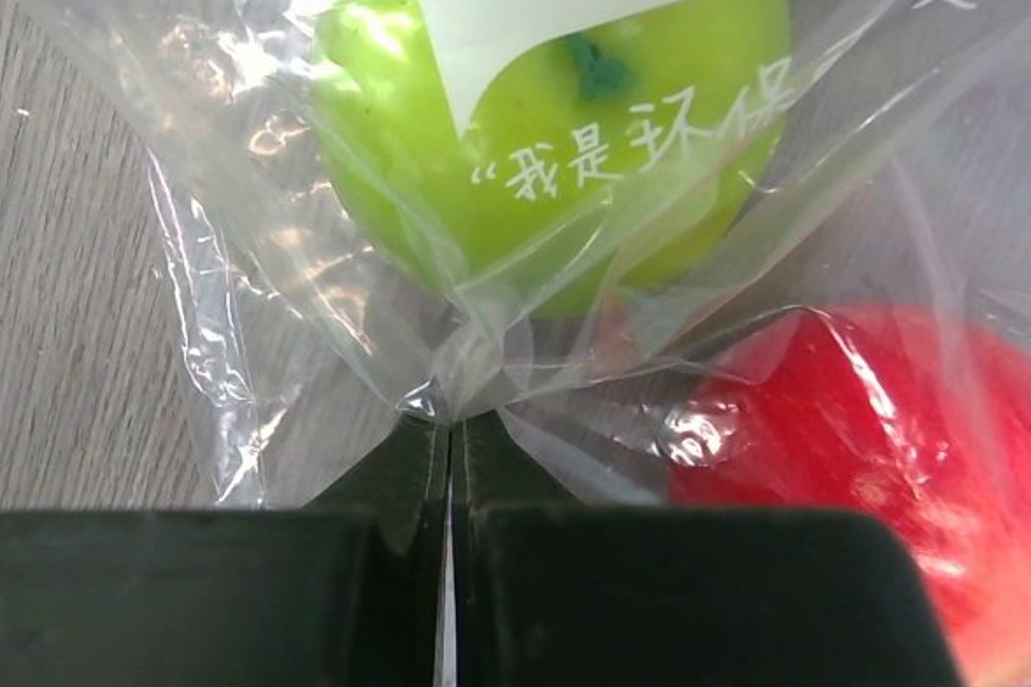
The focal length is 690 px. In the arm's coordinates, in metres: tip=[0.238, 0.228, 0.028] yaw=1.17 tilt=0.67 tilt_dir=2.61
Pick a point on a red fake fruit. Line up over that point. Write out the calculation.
Red fake fruit: at (888, 410)
Where the gripper would land: (444, 370)
Gap right in the picture ≈ 0.076 m
Gap up in the picture ≈ 0.006 m, ignoring height (the point only appears below the landing spot because of the viewpoint)
Picture right, in the arm's axes = (cos(yaw), sin(yaw)) = (cos(1.17), sin(1.17)) = (0.390, 0.921)
Picture up, in the arm's axes = (-sin(yaw), cos(yaw)) = (-0.921, 0.390)
Move = gap right × picture right + gap up × picture up = 0.076 × (0.390, 0.921) + 0.006 × (-0.921, 0.390) = (0.024, 0.072) m
Goal = tip + move = (0.238, 0.228) + (0.024, 0.072) = (0.262, 0.300) m
Distance to move = √(0.024² + 0.072²) = 0.076 m
Already lined up (within 0.02 m)? 0.076 ≥ 0.02, so no
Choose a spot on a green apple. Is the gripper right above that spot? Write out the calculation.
Green apple: at (568, 139)
Where the gripper would land: (444, 370)
Gap right in the picture ≈ 0.014 m
Gap up in the picture ≈ 0.052 m
Picture right, in the arm's axes = (cos(yaw), sin(yaw)) = (cos(1.17), sin(1.17)) = (0.390, 0.921)
Picture up, in the arm's axes = (-sin(yaw), cos(yaw)) = (-0.921, 0.390)
Move = gap right × picture right + gap up × picture up = 0.014 × (0.390, 0.921) + 0.052 × (-0.921, 0.390) = (-0.042, 0.033) m
Goal = tip + move = (0.238, 0.228) + (-0.042, 0.033) = (0.196, 0.261) m
Distance to move = √((-0.042)² + 0.033²) = 0.053 m
Lined up (within 0.02 m)? 0.053 ≥ 0.02, so no
